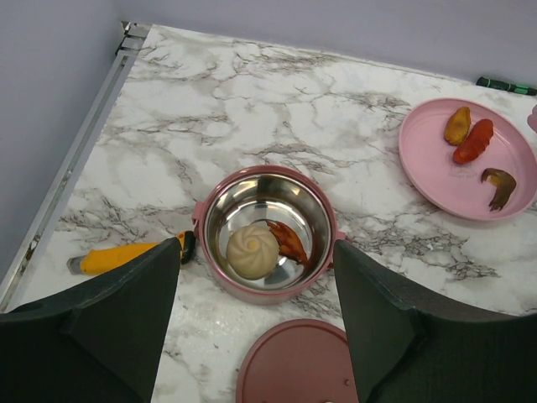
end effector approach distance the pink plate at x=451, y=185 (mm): 233
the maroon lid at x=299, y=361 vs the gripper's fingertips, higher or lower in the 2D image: lower
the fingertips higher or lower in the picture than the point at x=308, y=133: lower
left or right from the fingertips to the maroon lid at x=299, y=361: right
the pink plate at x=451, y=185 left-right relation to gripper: right
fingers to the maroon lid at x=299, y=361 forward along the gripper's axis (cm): 1.5
